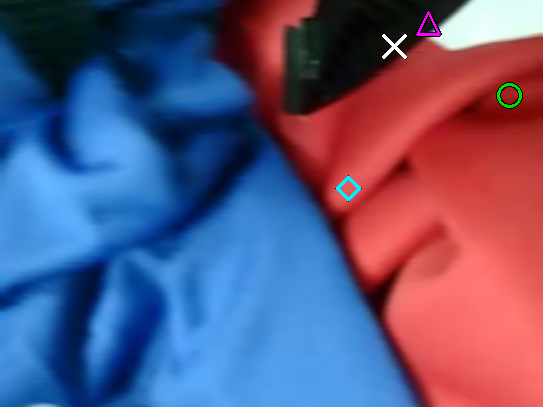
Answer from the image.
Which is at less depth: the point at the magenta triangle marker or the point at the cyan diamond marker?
The point at the magenta triangle marker
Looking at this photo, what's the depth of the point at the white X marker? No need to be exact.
About 103 millimetres
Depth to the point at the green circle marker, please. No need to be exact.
About 117 millimetres
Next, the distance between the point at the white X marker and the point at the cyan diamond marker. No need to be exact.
About 30 millimetres
